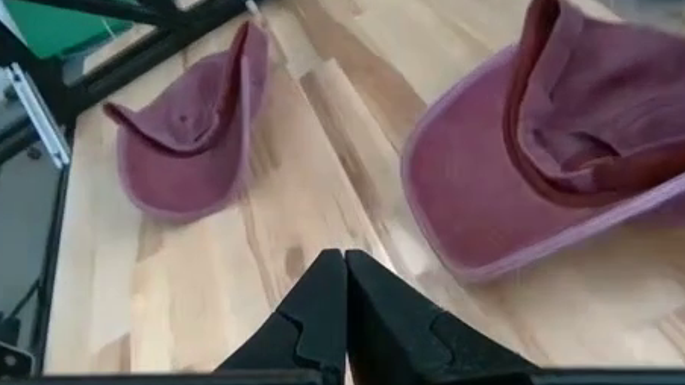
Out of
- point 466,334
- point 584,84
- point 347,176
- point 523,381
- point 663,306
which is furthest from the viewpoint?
point 347,176

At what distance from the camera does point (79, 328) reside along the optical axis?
0.427m

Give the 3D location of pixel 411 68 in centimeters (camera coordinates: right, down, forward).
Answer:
(6.3, -11.5, 46.3)

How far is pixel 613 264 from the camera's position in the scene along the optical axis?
11.45 inches

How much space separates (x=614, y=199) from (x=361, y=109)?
23.0 cm

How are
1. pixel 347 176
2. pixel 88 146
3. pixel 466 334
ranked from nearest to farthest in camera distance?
1. pixel 466 334
2. pixel 347 176
3. pixel 88 146

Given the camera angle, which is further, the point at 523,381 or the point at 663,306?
the point at 663,306

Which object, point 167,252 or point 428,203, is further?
point 167,252

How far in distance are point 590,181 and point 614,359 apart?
10.1cm

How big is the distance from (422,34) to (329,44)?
10.7 centimetres

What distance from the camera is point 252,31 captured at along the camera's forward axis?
1.635 feet

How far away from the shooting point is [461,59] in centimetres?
44.3

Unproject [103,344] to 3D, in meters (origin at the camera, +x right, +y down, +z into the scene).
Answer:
(-0.201, 0.128, 0.402)

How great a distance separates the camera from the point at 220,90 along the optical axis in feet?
1.623

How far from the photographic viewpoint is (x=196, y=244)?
43.3 centimetres

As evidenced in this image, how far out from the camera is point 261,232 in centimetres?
41.1

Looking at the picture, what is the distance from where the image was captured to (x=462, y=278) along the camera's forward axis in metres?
0.315

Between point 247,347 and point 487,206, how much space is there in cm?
28.7

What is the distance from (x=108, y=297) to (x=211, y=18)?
0.419m

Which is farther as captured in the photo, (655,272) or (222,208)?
(222,208)

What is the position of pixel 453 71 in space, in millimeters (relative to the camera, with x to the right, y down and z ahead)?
(96, -105, 439)

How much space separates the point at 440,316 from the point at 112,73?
29.44 inches

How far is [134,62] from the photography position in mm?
694
